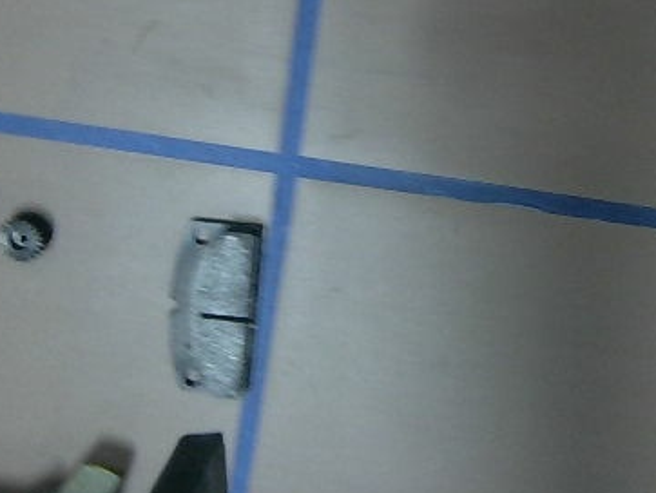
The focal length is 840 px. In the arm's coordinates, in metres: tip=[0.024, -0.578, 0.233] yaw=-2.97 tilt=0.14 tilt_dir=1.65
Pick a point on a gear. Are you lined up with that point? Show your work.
Gear: pixel (28, 232)
Going straight down, the gripper lands at: (445, 146)
Error right in the picture ≈ -0.199 m
Error up in the picture ≈ -0.041 m
Picture right, in the arm's axes = (cos(yaw), sin(yaw)) = (cos(-2.97), sin(-2.97)) = (-0.985, -0.171)
Picture up, in the arm's axes = (-sin(yaw), cos(yaw)) = (0.171, -0.985)
Move = error right × picture right + error up × picture up = -0.199 × (-0.985, -0.171) + (-0.041) × (0.171, -0.985) = (0.189, 0.074) m
Goal = tip + move = (0.024, -0.578) + (0.189, 0.074) = (0.213, -0.504) m
Distance to move = √(0.189² + 0.074²) = 0.203 m
Lined up (within 0.02 m)? 0.203 ≥ 0.02, so no
